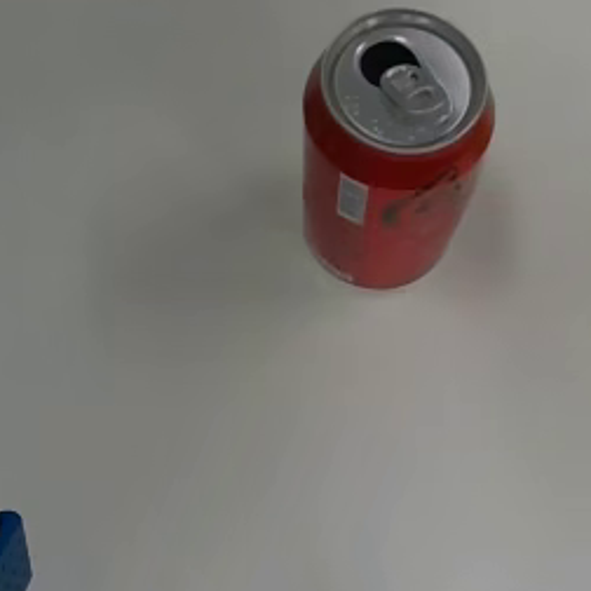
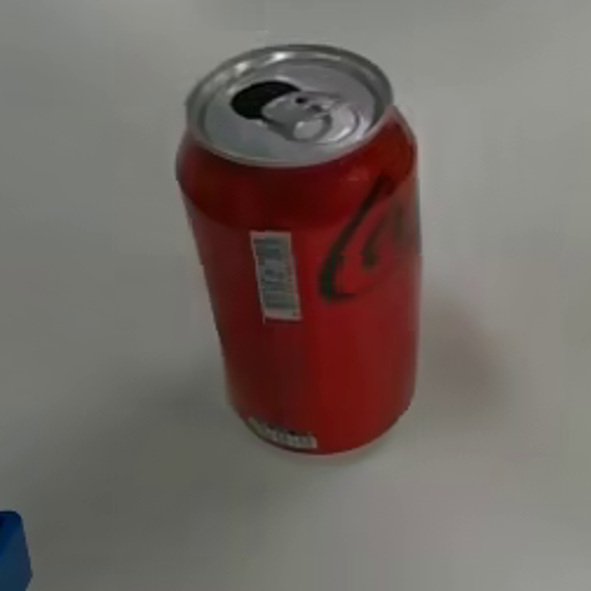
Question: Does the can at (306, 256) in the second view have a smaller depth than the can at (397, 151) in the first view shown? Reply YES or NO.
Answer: YES

